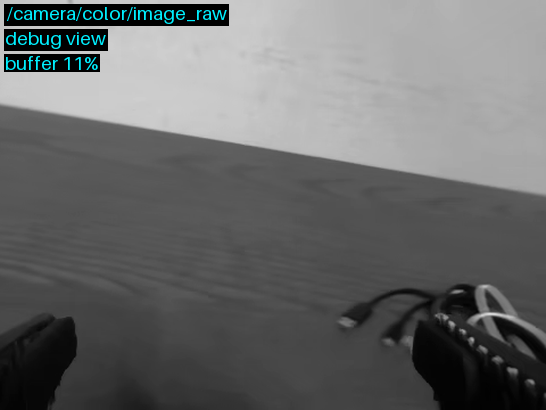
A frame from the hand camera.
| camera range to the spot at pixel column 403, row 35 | 54.6 centimeters |
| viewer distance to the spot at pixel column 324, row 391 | 27.1 centimeters |
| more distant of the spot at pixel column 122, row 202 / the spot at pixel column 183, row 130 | The spot at pixel column 183, row 130 |
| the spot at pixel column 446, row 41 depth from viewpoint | 55.6 centimeters |
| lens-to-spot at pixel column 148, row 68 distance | 53.3 centimeters |
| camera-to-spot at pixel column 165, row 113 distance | 56.9 centimeters |
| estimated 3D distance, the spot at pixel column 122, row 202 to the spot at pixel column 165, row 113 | 21.8 centimeters |
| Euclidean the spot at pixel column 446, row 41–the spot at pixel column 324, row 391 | 51.8 centimeters |
